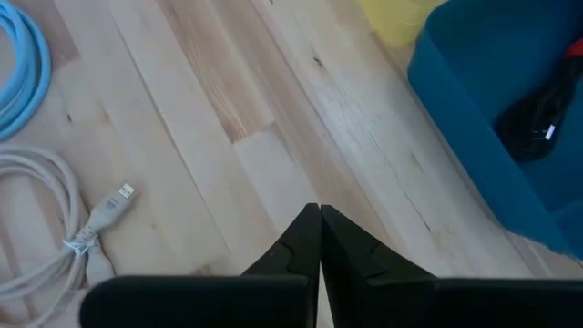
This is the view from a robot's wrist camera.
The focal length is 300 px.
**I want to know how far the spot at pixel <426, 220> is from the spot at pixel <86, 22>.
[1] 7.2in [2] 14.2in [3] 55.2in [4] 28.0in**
2

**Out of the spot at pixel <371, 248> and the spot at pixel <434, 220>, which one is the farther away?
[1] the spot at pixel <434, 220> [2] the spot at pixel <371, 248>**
1

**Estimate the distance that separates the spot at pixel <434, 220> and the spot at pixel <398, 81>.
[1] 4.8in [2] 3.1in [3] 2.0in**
1

